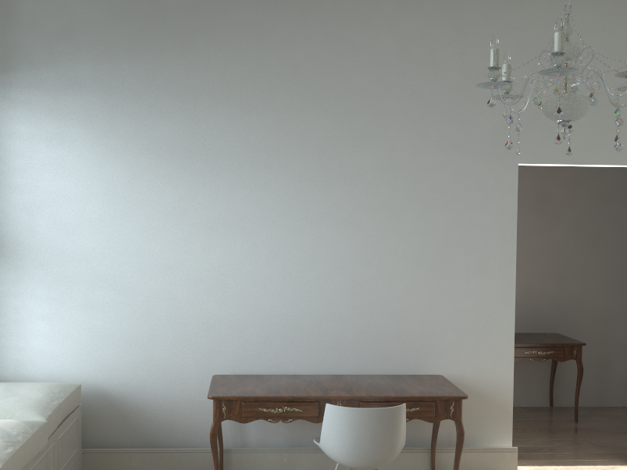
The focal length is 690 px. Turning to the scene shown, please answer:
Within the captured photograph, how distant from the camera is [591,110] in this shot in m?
4.54

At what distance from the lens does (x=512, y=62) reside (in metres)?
4.48

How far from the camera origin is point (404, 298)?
175 inches

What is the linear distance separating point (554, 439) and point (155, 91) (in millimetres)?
3827

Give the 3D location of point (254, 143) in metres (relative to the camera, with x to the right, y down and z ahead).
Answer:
(-0.37, -0.58, 4.34)

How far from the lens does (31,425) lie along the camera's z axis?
3.23 metres

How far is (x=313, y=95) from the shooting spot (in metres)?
4.37

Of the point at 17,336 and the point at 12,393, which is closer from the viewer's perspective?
the point at 12,393

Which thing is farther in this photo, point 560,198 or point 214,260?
point 560,198

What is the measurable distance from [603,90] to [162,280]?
3.06 m

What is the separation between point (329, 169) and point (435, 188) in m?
0.68

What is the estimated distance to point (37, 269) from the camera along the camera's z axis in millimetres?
4230

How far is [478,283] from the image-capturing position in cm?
449

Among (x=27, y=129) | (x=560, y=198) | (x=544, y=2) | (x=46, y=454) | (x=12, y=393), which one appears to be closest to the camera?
(x=46, y=454)

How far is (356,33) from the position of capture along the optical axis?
14.4ft

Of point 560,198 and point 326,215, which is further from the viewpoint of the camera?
point 560,198

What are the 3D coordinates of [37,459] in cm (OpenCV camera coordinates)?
(-134, 109, 329)

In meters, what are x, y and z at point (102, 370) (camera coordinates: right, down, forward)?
(-1.32, 0.85, 4.28)

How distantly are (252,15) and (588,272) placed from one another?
3.81 metres

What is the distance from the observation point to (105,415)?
428cm

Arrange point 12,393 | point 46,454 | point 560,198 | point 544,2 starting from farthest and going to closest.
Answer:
point 560,198 > point 544,2 > point 12,393 > point 46,454

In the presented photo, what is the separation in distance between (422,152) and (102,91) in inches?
80.1

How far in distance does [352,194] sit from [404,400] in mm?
1328
